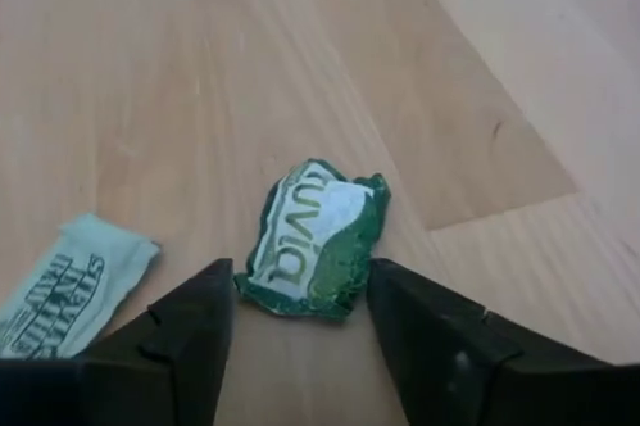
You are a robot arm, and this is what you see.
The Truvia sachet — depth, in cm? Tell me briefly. 11.2 centimetres, roughly.
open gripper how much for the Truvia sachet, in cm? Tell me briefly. Somewhere near 3.1 centimetres.
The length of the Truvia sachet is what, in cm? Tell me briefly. 4.4 centimetres or so.
